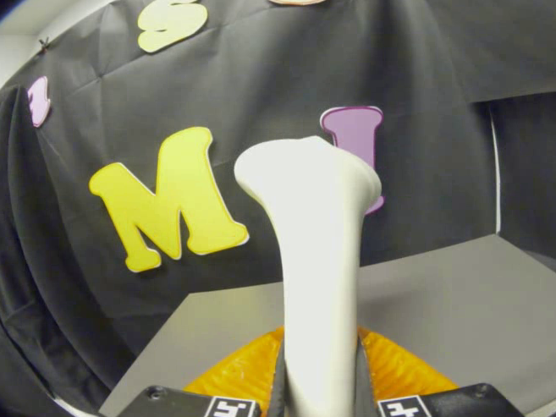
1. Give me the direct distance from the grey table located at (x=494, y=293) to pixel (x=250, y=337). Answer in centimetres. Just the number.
27.9
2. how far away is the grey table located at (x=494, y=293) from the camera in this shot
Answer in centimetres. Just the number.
20.9
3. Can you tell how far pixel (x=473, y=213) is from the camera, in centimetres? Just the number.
50.3
